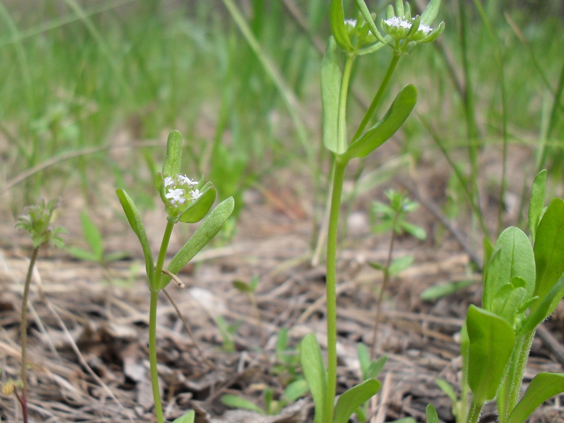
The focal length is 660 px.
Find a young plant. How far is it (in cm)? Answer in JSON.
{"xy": [395, 227], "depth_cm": 19.1}
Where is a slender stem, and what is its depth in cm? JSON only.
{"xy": [331, 289], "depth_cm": 14.3}
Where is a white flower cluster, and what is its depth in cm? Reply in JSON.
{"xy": [406, 25], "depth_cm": 13.1}
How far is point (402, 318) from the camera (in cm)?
22.0
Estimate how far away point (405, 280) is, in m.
0.24
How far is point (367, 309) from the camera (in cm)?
22.9
